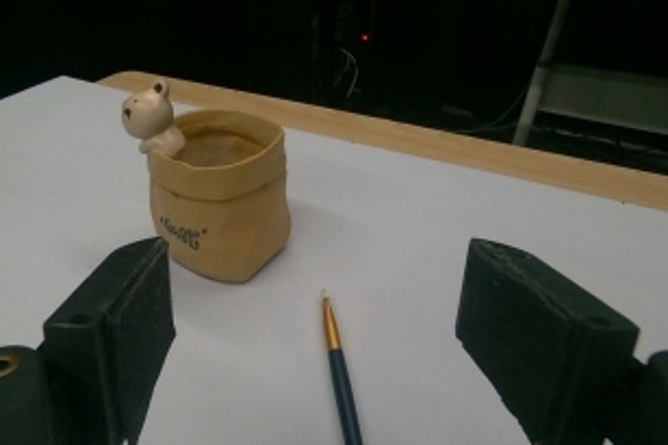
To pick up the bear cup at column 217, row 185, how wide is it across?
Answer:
About 7.6 cm
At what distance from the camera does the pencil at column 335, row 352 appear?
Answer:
About 22.6 cm
